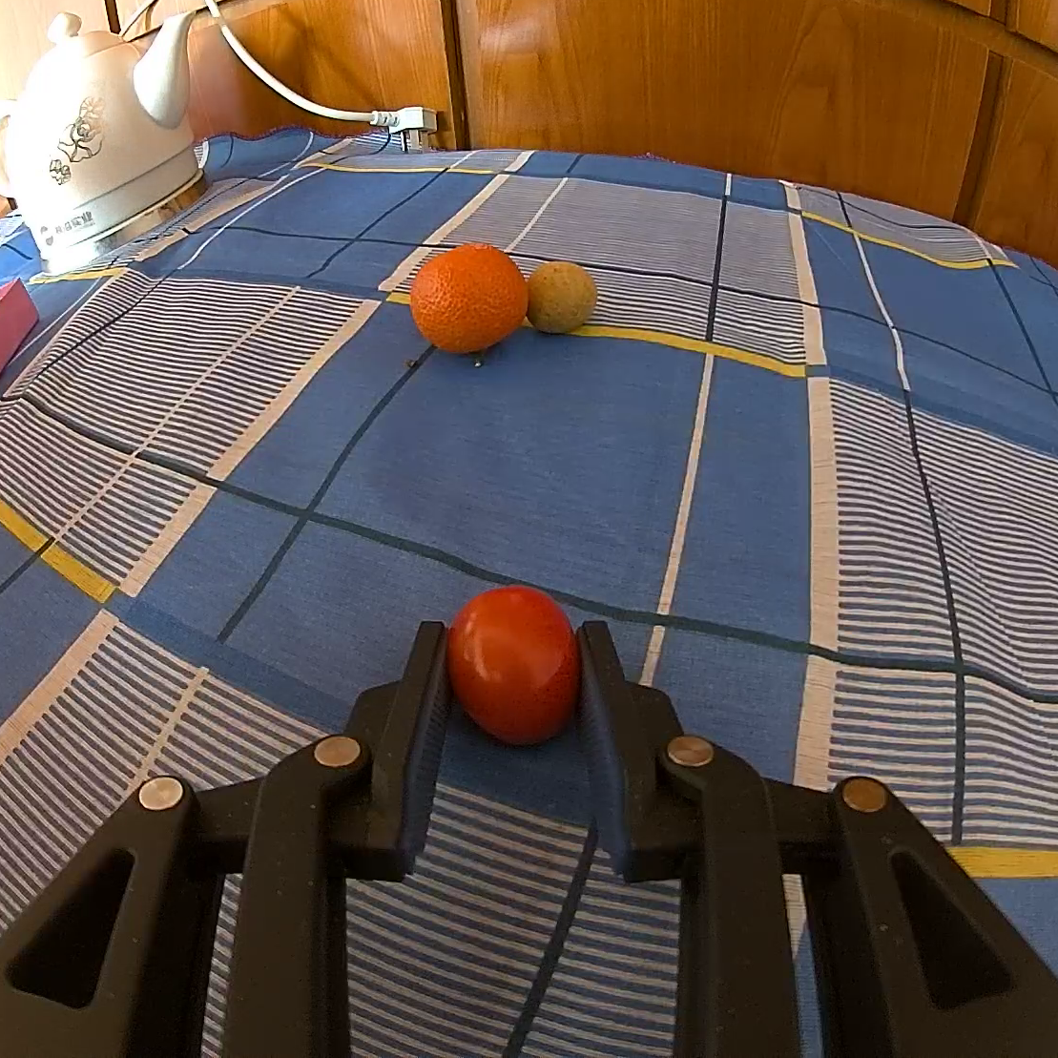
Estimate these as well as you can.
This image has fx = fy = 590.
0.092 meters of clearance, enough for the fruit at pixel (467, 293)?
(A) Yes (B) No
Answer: (A) Yes
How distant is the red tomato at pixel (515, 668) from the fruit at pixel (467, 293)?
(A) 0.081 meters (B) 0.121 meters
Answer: (B) 0.121 meters
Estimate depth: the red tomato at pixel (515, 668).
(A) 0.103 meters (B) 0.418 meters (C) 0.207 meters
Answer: (A) 0.103 meters
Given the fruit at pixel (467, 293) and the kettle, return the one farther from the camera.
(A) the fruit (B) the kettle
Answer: (B) the kettle
